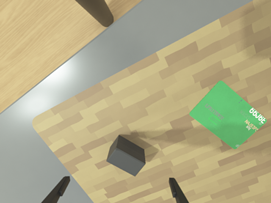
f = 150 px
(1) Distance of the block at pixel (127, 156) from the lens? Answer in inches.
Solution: 6.5 inches
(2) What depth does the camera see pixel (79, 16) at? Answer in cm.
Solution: 88.4 centimetres
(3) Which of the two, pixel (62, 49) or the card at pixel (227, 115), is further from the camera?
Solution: Pixel (62, 49)
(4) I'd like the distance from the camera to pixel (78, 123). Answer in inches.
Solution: 7.3 inches
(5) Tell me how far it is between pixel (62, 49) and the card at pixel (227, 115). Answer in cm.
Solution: 102.0 centimetres
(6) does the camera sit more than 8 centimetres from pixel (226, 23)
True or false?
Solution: True
